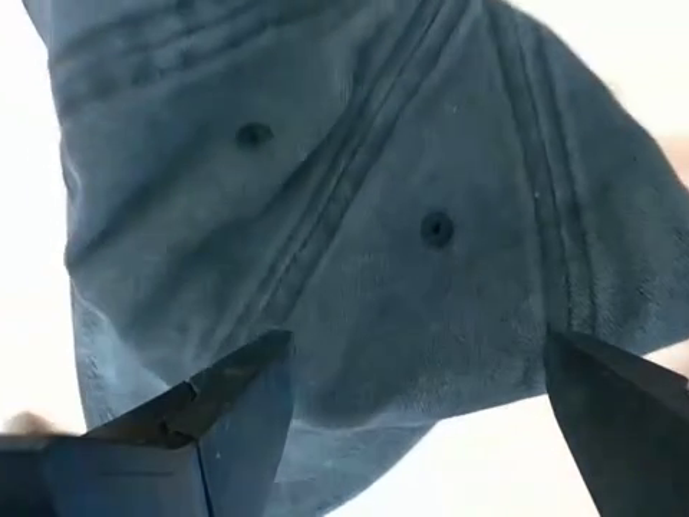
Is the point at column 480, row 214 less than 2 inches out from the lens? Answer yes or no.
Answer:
No.
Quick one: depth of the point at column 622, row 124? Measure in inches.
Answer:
5.2 inches.
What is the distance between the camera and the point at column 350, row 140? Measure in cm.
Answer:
13.5 centimetres.
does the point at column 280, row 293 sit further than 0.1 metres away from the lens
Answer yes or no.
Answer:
Yes.
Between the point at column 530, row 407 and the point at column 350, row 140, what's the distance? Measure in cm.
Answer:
13.2 centimetres.
